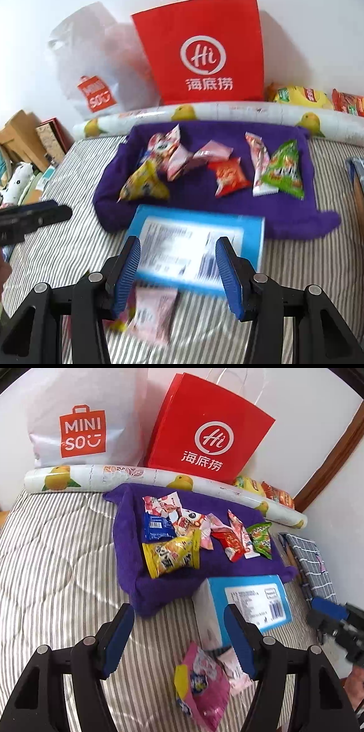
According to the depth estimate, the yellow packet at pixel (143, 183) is 281 mm from the camera.
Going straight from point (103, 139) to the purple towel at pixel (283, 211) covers 449 mm.
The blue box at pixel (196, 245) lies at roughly 190 mm from the camera.
